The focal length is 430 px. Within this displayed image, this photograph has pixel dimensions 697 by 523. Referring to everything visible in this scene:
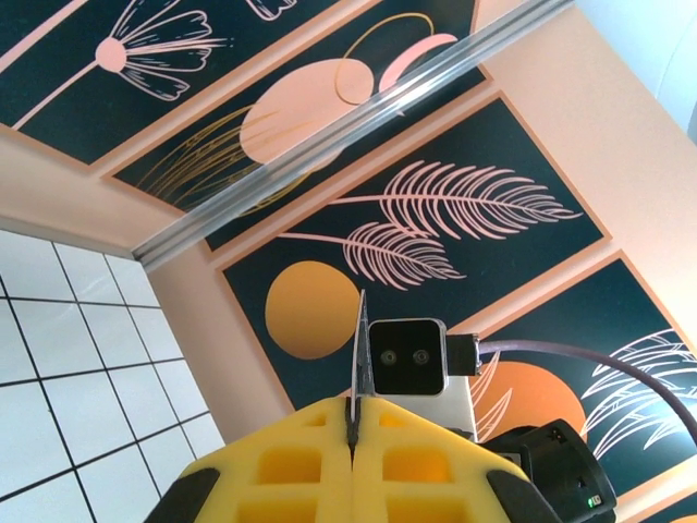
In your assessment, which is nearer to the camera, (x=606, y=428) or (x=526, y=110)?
(x=606, y=428)

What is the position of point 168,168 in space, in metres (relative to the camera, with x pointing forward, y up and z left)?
(0.654, 0.146, 0.272)

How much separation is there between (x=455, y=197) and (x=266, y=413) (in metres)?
0.513

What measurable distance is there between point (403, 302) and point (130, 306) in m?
0.449

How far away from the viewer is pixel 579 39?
0.771 metres

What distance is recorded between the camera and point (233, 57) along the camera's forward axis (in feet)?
1.740

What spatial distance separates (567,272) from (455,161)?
27.1 cm

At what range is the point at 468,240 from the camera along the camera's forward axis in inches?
29.66

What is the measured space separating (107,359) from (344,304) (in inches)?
15.03

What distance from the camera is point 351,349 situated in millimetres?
764

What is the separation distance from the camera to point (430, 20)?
67.3cm

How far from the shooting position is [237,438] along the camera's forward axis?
29.64 inches

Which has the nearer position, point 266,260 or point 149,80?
point 149,80

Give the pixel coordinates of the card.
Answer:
[361,338]

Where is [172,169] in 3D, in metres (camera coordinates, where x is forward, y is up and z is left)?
(0.662, 0.146, 0.268)

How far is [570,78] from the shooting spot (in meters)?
0.763

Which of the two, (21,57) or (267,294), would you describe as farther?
(267,294)

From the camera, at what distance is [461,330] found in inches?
28.91
